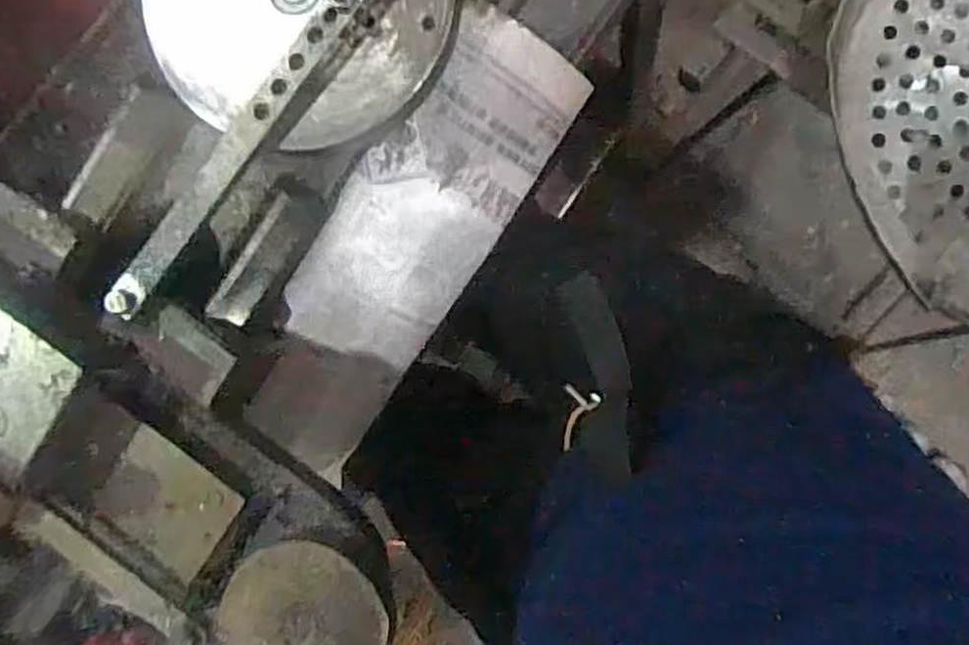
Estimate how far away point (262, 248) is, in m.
0.47
